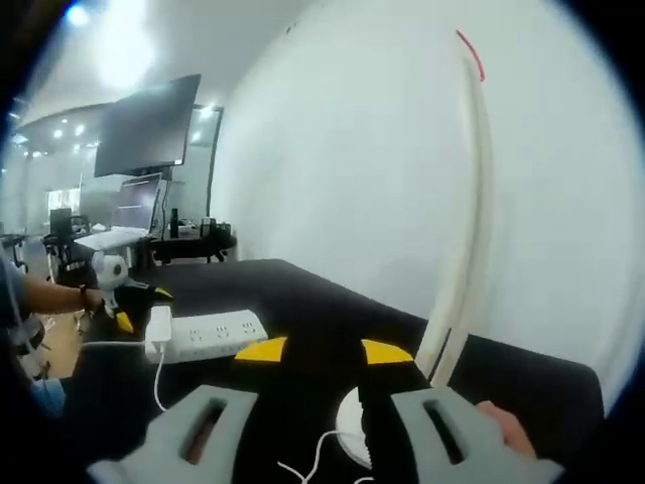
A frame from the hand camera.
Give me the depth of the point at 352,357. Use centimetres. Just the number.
29.8

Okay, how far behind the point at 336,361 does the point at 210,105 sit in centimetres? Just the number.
183.0

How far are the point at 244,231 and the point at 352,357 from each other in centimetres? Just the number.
119.7

